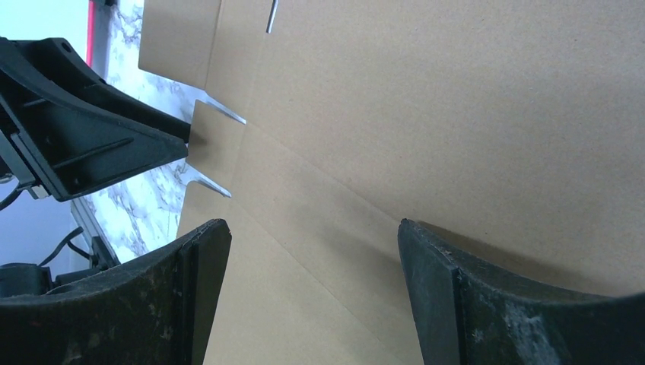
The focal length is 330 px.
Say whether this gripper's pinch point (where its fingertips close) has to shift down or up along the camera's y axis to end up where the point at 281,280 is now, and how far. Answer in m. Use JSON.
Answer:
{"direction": "down", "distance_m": 0.044}

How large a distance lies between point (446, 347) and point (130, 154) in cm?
22.7

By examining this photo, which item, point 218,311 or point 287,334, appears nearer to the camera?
point 287,334

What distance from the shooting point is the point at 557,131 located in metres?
0.11

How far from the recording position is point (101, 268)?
0.51 meters

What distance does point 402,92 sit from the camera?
151mm

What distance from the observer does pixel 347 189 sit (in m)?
0.17

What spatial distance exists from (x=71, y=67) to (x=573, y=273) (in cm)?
31.7

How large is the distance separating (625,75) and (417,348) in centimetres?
13.0

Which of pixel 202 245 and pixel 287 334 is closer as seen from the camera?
pixel 202 245

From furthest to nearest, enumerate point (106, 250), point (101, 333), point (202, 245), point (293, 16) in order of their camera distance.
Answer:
point (106, 250) > point (293, 16) > point (202, 245) > point (101, 333)

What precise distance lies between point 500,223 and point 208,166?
0.22 m

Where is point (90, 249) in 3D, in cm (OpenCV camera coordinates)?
(-40.0, 11.0, 55.7)

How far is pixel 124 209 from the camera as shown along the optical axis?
44.3 centimetres

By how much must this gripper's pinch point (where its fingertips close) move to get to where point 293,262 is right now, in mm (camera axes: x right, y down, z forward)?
(-15, 30, 59)

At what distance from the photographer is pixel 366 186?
0.17m

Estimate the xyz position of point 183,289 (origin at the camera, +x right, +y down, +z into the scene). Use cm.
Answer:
(-4.4, 3.2, 10.2)

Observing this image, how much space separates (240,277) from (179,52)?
0.18m

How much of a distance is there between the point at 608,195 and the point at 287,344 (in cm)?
19.0

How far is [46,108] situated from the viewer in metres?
0.20

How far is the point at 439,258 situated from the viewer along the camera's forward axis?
0.10 m

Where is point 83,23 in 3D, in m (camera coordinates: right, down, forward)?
(-0.313, -0.209, 0.423)

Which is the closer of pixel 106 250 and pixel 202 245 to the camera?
pixel 202 245

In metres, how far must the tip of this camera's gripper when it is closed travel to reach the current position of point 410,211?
0.04

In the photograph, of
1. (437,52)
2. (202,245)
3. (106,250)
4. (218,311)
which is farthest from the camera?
(106,250)

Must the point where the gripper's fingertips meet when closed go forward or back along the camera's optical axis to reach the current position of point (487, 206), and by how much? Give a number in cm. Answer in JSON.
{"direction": "back", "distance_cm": 2.1}

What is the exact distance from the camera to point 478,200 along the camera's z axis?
0.427 ft
